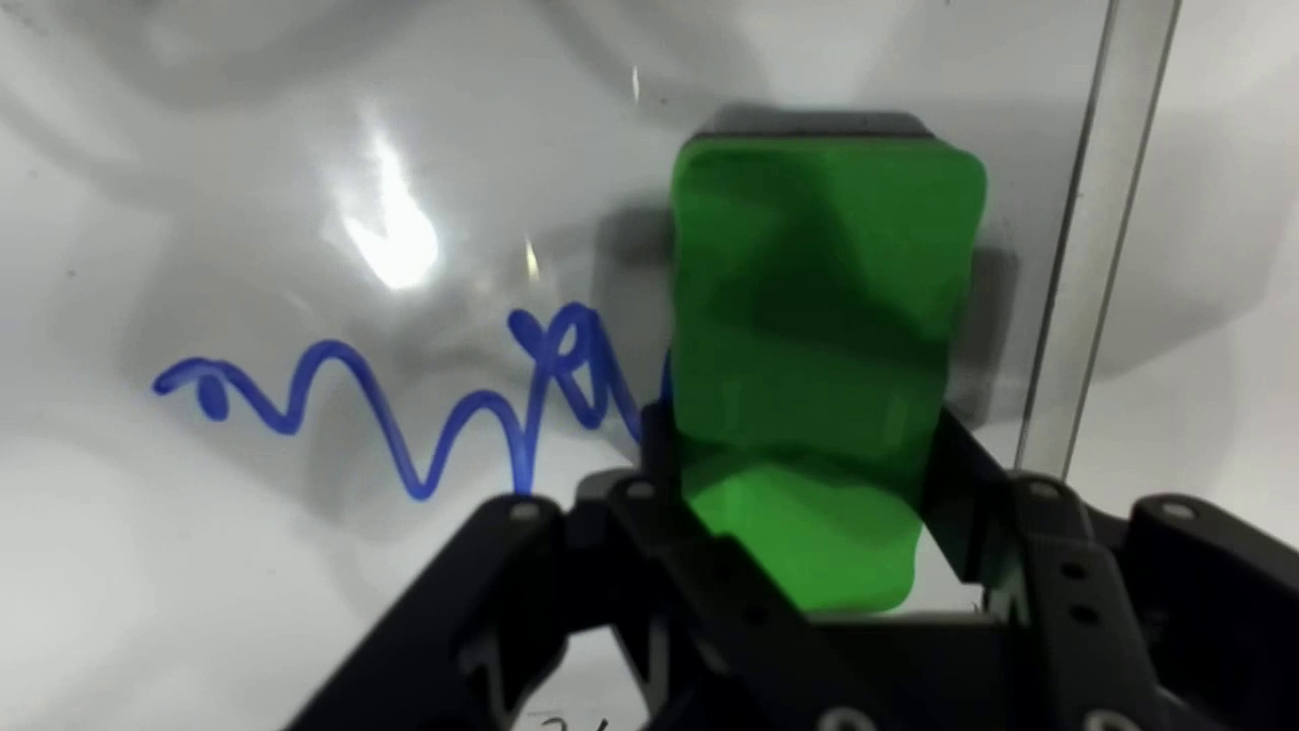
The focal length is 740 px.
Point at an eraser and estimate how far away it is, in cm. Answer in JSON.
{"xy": [823, 294], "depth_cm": 13.8}
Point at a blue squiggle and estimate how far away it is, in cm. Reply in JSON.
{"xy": [385, 407], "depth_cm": 17.3}
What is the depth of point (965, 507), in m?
0.136
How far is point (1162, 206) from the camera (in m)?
0.159
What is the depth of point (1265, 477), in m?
0.192
